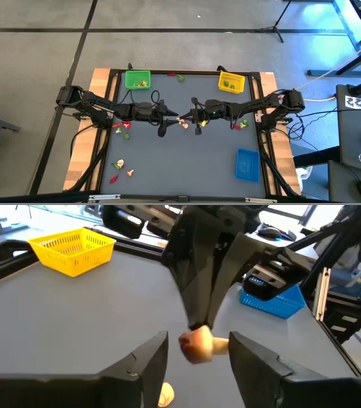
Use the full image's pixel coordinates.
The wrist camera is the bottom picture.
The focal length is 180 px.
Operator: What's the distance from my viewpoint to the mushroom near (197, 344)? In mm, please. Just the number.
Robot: 101
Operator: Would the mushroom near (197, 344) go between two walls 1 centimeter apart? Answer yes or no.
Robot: no
